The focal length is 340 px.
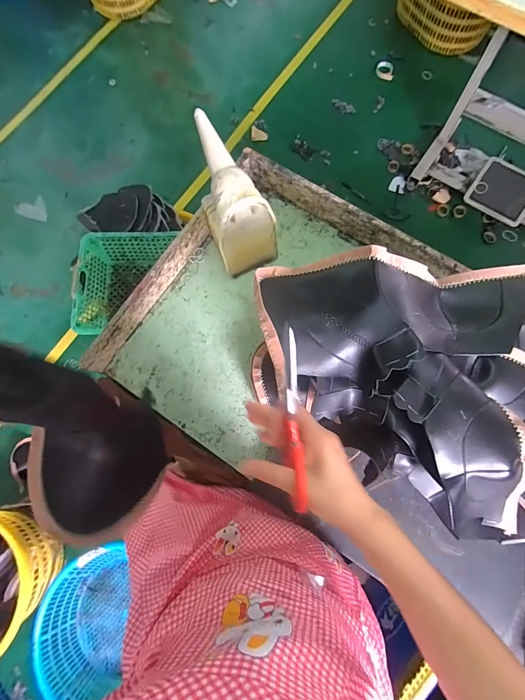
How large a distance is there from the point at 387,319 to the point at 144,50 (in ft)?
7.399

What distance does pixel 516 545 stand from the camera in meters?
0.554

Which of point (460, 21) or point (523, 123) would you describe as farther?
point (460, 21)

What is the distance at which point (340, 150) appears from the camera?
161.7 cm

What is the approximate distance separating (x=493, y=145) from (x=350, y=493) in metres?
1.897

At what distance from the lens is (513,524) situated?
48.8cm

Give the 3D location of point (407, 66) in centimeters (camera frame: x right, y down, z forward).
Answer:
(74.3, -145.5, 171.9)

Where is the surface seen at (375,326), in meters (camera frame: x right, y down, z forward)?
(0.142, -0.029, 0.423)

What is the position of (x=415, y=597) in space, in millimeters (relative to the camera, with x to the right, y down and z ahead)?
(128, 207, 280)

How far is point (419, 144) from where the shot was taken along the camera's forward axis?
160.4cm

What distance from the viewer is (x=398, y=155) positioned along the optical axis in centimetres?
159.4

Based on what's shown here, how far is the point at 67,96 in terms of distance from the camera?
69.61 inches

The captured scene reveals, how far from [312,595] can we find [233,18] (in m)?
2.612

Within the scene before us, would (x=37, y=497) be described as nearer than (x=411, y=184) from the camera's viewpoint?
Yes

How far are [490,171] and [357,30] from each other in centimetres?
106.4

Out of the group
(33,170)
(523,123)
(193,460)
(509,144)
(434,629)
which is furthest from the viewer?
(33,170)

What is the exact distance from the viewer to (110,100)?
5.691 ft

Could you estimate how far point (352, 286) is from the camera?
0.449 meters

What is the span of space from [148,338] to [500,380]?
0.617 meters

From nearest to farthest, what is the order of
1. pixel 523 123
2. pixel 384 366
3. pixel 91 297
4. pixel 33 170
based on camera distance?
pixel 384 366 → pixel 91 297 → pixel 523 123 → pixel 33 170

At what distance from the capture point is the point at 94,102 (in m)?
1.738

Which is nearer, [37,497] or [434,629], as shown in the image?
[434,629]

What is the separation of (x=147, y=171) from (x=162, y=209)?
24.16 inches
